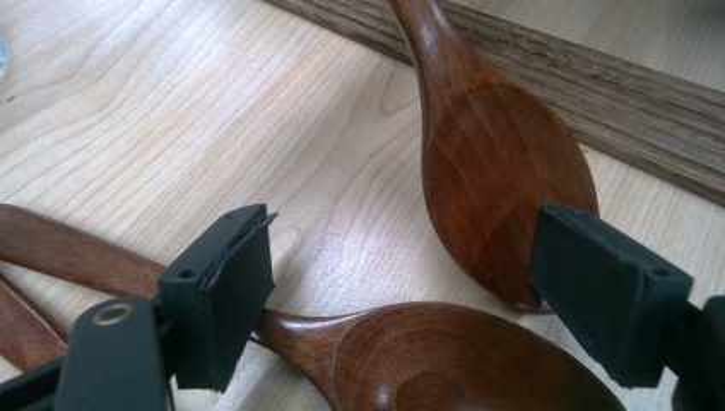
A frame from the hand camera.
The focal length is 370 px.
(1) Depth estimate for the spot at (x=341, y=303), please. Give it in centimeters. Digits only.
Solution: 11.0
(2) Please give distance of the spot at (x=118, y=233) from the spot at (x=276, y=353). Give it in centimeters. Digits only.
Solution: 7.1
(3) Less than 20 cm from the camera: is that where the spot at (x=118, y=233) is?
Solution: yes
